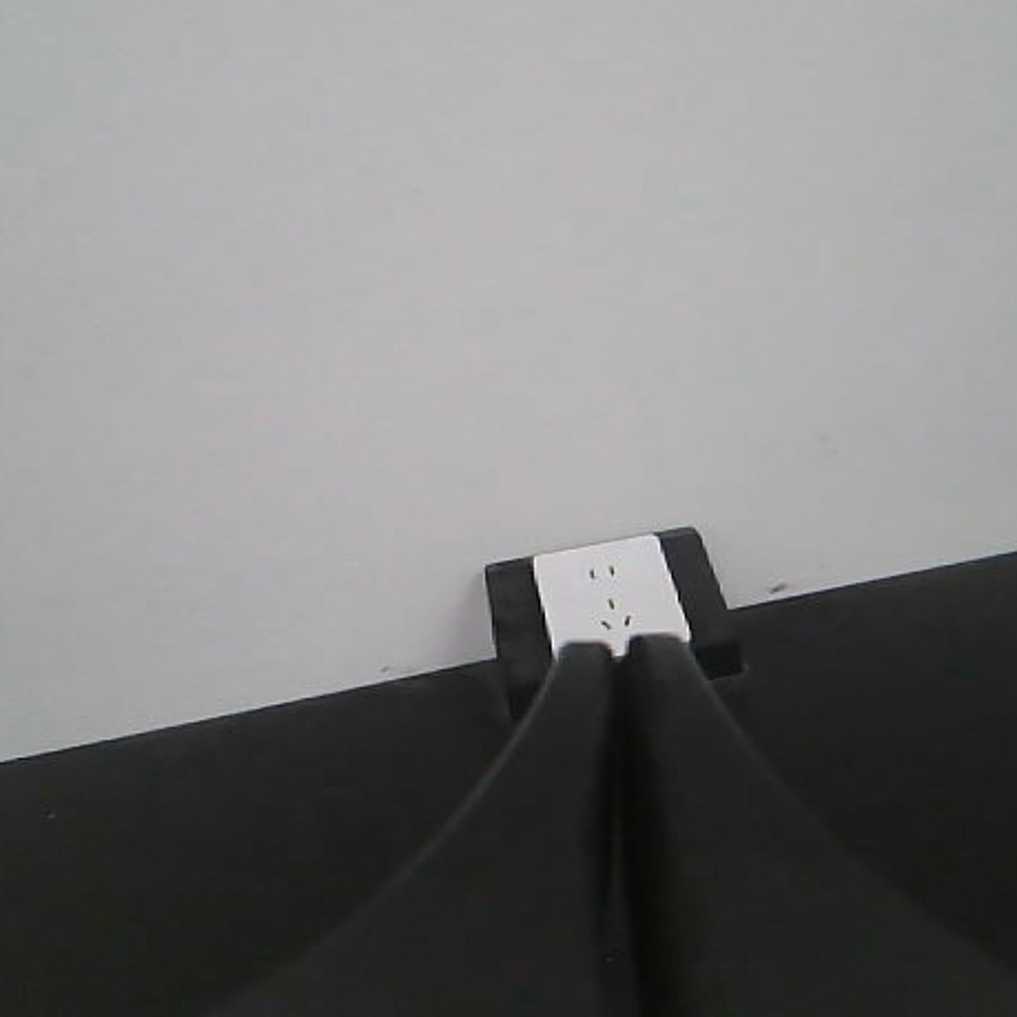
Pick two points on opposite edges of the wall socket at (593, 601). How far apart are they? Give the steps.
True span ≈ 8.5 cm
Edge pixels: (544, 612), (674, 583)
Span in the image = √((674 - 544)² + (612 - 583)²) = 133 px
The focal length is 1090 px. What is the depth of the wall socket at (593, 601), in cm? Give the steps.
Distance = focal length × true span / span in the image = 1090 × 8.5 / 133 = 69.7 cm
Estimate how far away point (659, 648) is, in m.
0.109
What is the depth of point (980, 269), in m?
0.744
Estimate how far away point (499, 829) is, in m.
0.079
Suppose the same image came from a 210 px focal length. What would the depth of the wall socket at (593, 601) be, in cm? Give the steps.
Distance = focal length × true span / span in the image = 210 × 8.5 / 133 = 13.4 cm
